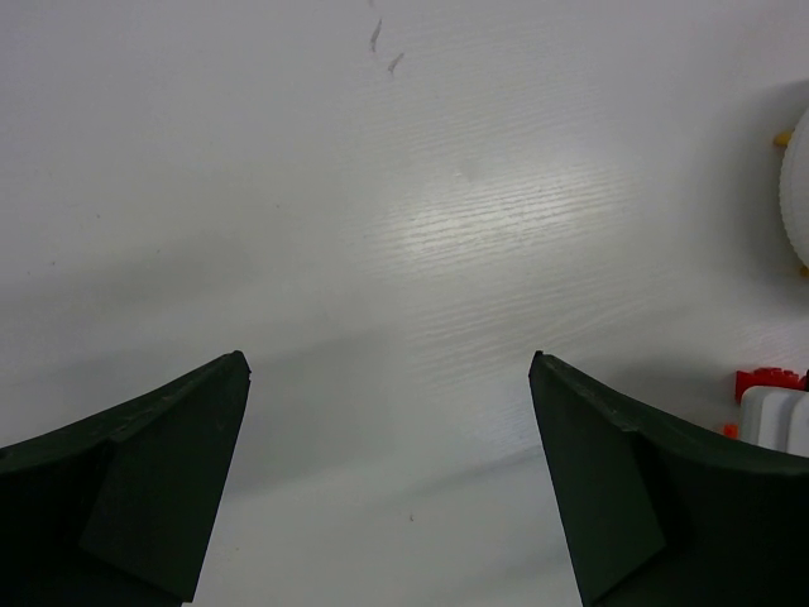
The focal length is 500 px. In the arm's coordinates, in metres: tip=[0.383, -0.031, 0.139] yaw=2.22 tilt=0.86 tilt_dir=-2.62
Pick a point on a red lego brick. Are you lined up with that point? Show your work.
Red lego brick: at (767, 376)
Spot straight below the gripper: (360, 333)
Gap right in the image ≈ 0.264 m
Gap up in the image ≈ -0.032 m
Image right, in the arm's axes = (cos(yaw), sin(yaw)) = (cos(2.22), sin(2.22)) = (-0.605, 0.797)
Image up, in the arm's axes = (-sin(yaw), cos(yaw)) = (-0.797, -0.605)
Move = gap right * image right + gap up * image up = 0.264 * (-0.605, 0.797) + (-0.032) * (-0.797, -0.605) = (-0.134, 0.230) m
New position = tip + move = (0.383, -0.031) + (-0.134, 0.230) = (0.249, 0.199) m
Length of the move = sqrt((-0.134)^2 + 0.230^2) = 0.266 m
Lined up (within 0.02 m)? 0.266 >= 0.02, so no
